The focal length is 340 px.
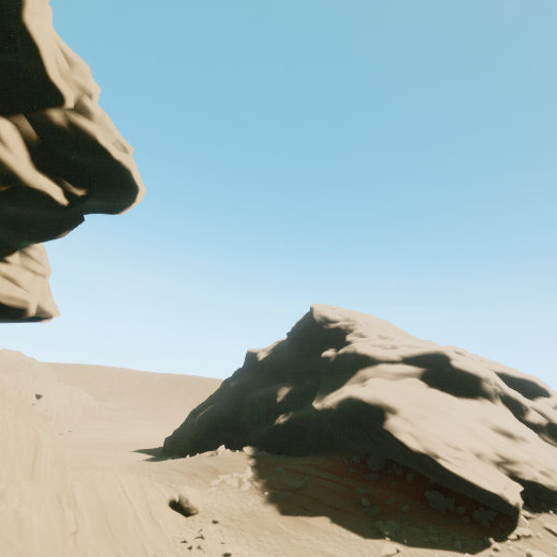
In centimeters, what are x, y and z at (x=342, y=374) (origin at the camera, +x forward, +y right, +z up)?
(3468, 662, -988)

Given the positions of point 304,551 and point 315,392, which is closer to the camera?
point 304,551

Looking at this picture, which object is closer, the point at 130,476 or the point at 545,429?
the point at 130,476

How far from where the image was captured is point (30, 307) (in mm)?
10112

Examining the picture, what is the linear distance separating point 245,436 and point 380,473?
17.1 meters

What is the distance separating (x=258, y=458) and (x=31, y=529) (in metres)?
21.7

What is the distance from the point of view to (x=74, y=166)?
8794 millimetres

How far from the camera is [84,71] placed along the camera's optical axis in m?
7.89

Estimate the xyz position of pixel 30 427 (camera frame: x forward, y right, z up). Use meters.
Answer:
(16.15, -11.64, -7.01)

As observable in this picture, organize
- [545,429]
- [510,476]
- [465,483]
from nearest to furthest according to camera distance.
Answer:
[465,483] → [510,476] → [545,429]

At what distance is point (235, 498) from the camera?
2278cm

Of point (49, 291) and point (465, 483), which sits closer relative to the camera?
point (49, 291)

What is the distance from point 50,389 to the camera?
72235 mm

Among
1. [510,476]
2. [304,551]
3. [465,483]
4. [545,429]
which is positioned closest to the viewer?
[304,551]

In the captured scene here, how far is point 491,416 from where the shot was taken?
81.1 feet

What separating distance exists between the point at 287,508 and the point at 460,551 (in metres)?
9.47

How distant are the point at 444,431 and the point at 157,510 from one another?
18.3 meters

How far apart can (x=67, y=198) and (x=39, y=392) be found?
6622 cm

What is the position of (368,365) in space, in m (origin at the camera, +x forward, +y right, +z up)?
(33.95, 9.06, -8.71)

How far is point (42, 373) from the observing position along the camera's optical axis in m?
75.1

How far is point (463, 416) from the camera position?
24480 millimetres

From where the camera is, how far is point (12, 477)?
1259cm

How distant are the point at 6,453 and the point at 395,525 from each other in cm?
1870
